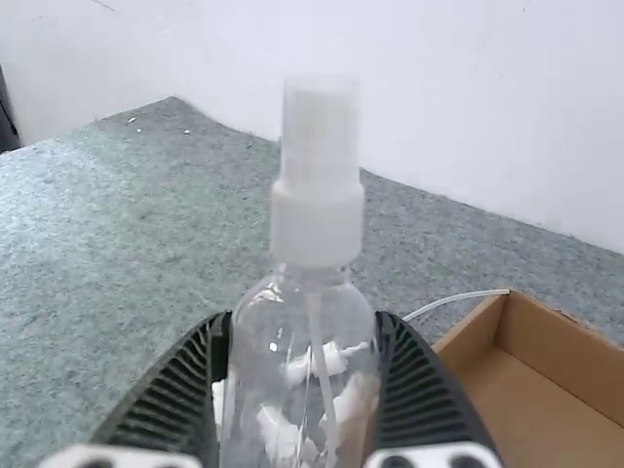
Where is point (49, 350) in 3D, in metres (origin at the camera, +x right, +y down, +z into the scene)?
(-0.180, 0.077, 0.292)

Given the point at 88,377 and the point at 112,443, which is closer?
the point at 112,443

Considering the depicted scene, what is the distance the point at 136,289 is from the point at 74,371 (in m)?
0.073

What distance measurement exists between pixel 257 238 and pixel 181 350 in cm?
27.6

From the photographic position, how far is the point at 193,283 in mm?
337

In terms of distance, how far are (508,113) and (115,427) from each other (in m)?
0.414

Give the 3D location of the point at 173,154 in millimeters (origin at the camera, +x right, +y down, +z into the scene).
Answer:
(-166, -91, 497)

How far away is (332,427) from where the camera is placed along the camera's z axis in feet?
0.398

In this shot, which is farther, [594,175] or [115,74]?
[115,74]

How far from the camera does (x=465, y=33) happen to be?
0.397 meters

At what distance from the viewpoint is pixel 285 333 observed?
4.60 inches

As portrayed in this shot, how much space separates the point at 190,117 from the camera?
578mm

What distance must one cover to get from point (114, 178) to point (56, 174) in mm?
67

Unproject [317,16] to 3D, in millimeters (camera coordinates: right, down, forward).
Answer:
(-4, -234, 471)

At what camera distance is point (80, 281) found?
34.0cm

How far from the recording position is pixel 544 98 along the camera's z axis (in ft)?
1.260

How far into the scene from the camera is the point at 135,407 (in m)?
0.087

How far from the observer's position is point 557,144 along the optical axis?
39.5cm

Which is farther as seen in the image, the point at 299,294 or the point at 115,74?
the point at 115,74

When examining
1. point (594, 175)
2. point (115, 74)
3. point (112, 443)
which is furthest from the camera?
point (115, 74)

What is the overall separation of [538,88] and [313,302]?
360 millimetres

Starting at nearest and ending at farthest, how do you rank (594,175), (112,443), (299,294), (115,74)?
1. (112,443)
2. (299,294)
3. (594,175)
4. (115,74)

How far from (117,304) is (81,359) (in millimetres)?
47
